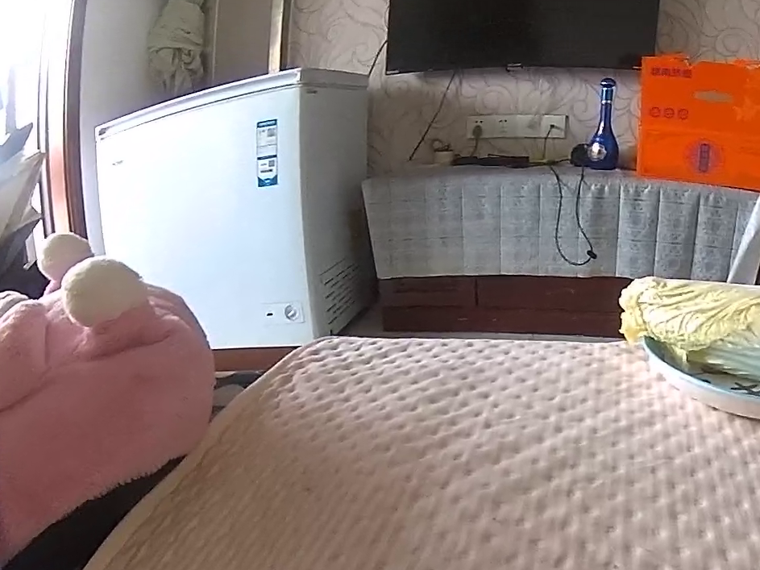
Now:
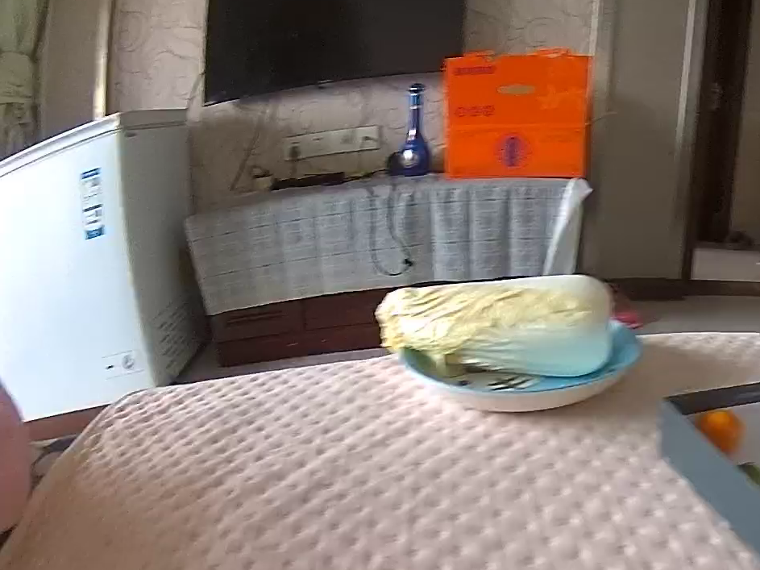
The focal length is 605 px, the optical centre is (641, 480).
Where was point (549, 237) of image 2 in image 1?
[734, 248]
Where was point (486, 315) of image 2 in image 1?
[740, 318]
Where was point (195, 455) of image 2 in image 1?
[411, 412]
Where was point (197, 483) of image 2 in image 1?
[417, 441]
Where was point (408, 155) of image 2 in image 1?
[595, 148]
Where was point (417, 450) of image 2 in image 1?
[666, 443]
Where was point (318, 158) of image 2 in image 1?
[502, 140]
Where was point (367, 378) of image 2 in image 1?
[599, 362]
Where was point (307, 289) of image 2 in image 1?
[484, 266]
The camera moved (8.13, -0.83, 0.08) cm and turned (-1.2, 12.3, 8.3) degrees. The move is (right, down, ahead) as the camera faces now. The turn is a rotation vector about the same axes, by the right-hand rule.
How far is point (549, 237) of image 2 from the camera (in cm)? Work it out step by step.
In image 1: (734, 248)
Lens distortion: too large to triangulate
Depth ≈ 165.2 cm
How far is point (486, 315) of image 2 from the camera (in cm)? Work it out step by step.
In image 1: (740, 318)
Lens distortion: too large to triangulate
Depth ≈ 45.0 cm
